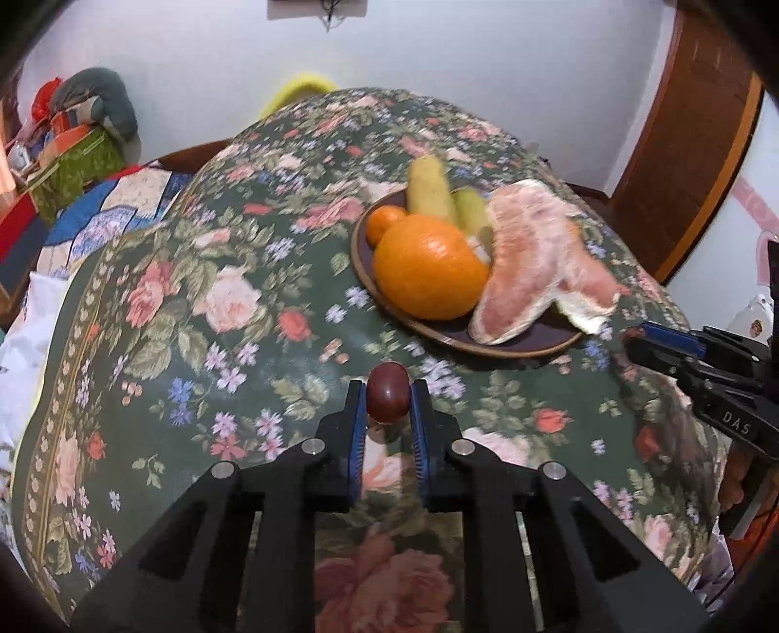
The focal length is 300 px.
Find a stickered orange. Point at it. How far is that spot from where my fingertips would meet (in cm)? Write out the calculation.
Where the fingertips would meet: pixel (389, 392), depth ≈ 13.1 cm
Stickered orange: pixel (428, 271), depth ≈ 14.4 cm
Forward = object depth - fingertip depth = 14.4 - 13.1 = 1.3 cm
Right of the fingertips ≈ 1.9 cm
Down from the fingertips ≈ -5.5 cm
Straight-line distance = √(forward² + right² + down²) = √(1.3² + 1.9² + (-5.5)²) = 6.0 cm
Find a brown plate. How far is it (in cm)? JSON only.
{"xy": [550, 335], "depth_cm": 17.1}
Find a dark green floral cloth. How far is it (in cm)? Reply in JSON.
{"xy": [212, 332], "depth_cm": 14.9}
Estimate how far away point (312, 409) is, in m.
0.139
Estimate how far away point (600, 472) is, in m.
0.122
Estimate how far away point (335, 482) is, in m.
0.068
